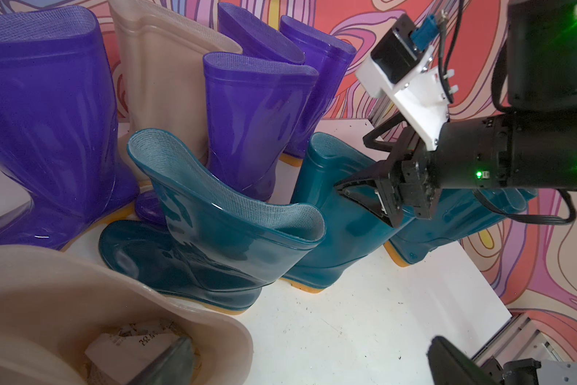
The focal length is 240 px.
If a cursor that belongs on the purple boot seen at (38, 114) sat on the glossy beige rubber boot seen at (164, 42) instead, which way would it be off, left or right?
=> right
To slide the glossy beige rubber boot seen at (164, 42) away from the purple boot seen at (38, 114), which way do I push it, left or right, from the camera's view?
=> right
